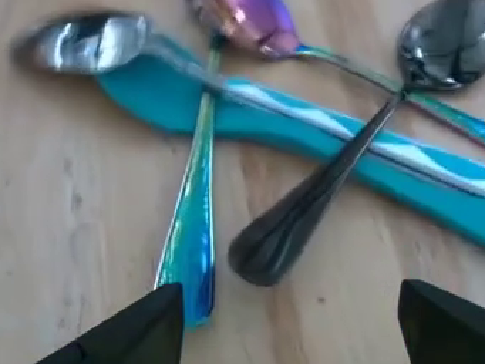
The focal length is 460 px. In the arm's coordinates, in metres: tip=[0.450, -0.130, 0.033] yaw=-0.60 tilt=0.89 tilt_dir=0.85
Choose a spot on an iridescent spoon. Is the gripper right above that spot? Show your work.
Iridescent spoon: at (249, 13)
Going straight down, the gripper lands at: (264, 332)
Gap right in the image ≈ -0.008 m
Gap up in the image ≈ 0.113 m
Image right, in the arm's axes = (cos(yaw), sin(yaw)) = (cos(-0.60), sin(-0.60)) = (0.825, -0.565)
Image up, in the arm's axes = (-sin(yaw), cos(yaw)) = (0.565, 0.825)
Move = gap right * image right + gap up * image up = -0.008 * (0.825, -0.565) + 0.113 * (0.565, 0.825) = (0.057, 0.098) m
Target = tip + move = (0.450, -0.130) + (0.057, 0.098) = (0.507, -0.032) m
Distance to move = sqrt(0.057^2 + 0.098^2) = 0.113 m
Lined up (within 0.02 m)? 0.113 >= 0.02, so no
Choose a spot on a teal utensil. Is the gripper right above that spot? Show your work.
Teal utensil: at (148, 88)
Going straight down, the gripper lands at: (264, 332)
Gap right in the image ≈ -0.043 m
Gap up in the image ≈ 0.083 m
Image right, in the arm's axes = (cos(yaw), sin(yaw)) = (cos(-0.60), sin(-0.60)) = (0.825, -0.565)
Image up, in the arm's axes = (-sin(yaw), cos(yaw)) = (0.565, 0.825)
Move = gap right * image right + gap up * image up = -0.043 * (0.825, -0.565) + 0.083 * (0.565, 0.825) = (0.011, 0.093) m
Target = tip + move = (0.450, -0.130) + (0.011, 0.093) = (0.461, -0.037) m
Distance to move = sqrt(0.011^2 + 0.093^2) = 0.094 m
Lined up (within 0.02 m)? 0.094 >= 0.02, so no
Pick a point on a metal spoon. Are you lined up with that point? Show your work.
Metal spoon: at (448, 41)
Going straight down, the gripper lands at: (264, 332)
Gap right in the image ≈ 0.071 m
Gap up in the image ≈ 0.113 m
Image right, in the arm's axes = (cos(yaw), sin(yaw)) = (cos(-0.60), sin(-0.60)) = (0.825, -0.565)
Image up, in the arm's axes = (-sin(yaw), cos(yaw)) = (0.565, 0.825)
Move = gap right * image right + gap up * image up = 0.071 * (0.825, -0.565) + 0.113 * (0.565, 0.825) = (0.122, 0.053) m
Target = tip + move = (0.450, -0.130) + (0.122, 0.053) = (0.572, -0.077) m
Distance to move = sqrt(0.122^2 + 0.053^2) = 0.133 m
Lined up (within 0.02 m)? 0.133 >= 0.02, so no
